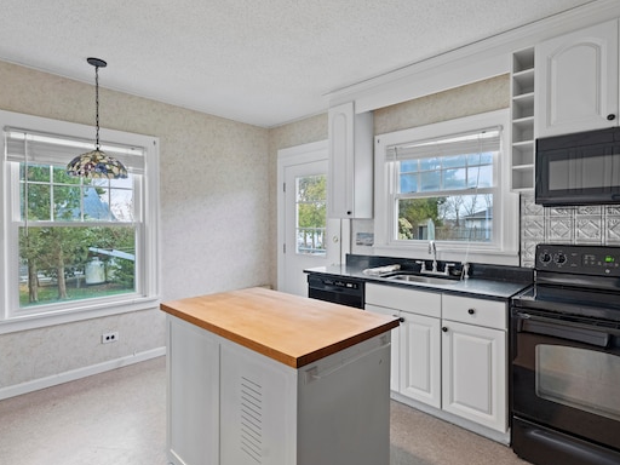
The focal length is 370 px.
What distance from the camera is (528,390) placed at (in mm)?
2039

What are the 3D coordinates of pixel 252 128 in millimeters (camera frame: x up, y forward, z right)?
(1298, 4603, -715)

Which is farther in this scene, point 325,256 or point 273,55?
point 325,256

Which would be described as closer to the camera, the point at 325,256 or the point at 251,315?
the point at 251,315

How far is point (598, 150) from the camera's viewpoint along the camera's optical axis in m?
2.05

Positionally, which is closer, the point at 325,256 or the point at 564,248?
the point at 564,248

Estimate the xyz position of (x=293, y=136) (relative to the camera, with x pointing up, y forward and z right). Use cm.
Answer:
(117, 446, -19)

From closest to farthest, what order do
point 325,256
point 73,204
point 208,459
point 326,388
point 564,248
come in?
1. point 326,388
2. point 208,459
3. point 564,248
4. point 73,204
5. point 325,256

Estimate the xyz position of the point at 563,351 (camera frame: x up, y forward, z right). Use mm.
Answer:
(-632, 1916, 1347)

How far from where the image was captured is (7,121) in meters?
2.87

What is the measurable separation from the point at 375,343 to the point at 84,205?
2.99m

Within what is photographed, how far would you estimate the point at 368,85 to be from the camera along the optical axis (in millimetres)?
3210

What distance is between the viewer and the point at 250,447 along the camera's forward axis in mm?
1491

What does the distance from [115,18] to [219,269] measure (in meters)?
2.69

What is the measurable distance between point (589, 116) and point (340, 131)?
1960 millimetres

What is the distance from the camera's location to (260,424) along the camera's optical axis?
56.6 inches

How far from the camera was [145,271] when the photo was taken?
12.2 feet

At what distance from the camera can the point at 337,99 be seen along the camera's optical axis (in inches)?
138

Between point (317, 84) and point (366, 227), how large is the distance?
1420 mm

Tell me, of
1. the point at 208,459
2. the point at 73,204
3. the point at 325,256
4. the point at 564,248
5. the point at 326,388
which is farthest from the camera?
the point at 325,256

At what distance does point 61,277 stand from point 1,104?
1.44 m

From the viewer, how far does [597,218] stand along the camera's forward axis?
229cm

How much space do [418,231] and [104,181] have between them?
9.61ft
